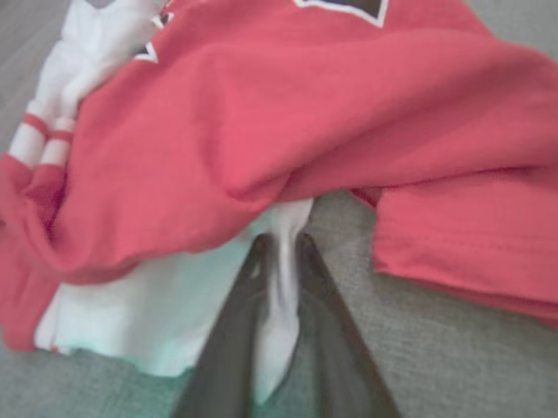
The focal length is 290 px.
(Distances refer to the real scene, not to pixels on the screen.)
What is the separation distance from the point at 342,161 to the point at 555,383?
3.32 inches

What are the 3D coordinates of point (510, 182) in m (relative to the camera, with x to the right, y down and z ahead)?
(0.065, -0.007, 0.077)

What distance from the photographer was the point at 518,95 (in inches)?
2.96

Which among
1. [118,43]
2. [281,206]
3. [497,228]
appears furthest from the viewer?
[118,43]

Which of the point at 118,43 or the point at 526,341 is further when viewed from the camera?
the point at 118,43

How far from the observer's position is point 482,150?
0.249 feet

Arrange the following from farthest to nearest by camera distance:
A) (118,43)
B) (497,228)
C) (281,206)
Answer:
(118,43) > (281,206) > (497,228)

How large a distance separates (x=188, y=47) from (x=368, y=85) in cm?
7.6

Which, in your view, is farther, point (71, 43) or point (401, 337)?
point (71, 43)

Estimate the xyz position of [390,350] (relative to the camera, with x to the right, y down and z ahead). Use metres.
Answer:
(0.032, 0.040, 0.077)

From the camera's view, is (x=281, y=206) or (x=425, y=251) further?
(x=281, y=206)

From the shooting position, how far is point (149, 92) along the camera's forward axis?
0.374ft

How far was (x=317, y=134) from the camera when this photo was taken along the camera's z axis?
0.076 metres

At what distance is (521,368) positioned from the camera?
0.071 meters

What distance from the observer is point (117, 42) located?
118 mm

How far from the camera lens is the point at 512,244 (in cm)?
6.8

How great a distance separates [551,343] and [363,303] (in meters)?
0.053

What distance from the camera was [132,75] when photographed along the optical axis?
0.365 ft

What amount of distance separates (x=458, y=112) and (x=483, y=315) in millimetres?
58

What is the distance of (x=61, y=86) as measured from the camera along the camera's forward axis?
12.1cm

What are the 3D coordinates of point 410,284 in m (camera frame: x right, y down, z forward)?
(0.040, 0.023, 0.084)
